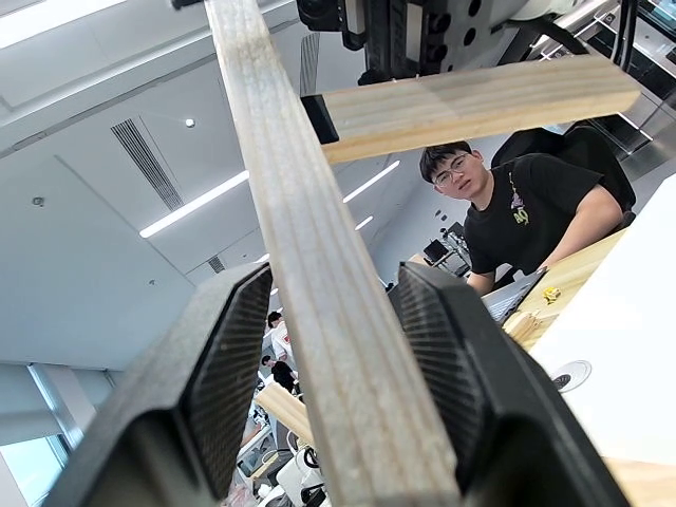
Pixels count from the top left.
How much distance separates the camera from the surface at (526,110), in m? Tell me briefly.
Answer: Somewhere near 0.144m.
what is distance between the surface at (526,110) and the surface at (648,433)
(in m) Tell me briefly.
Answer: Around 0.312m, point to point.
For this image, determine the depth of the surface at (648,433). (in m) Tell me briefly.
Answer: Around 0.273m.
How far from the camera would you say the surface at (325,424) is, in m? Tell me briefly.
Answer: Close to 0.060m.
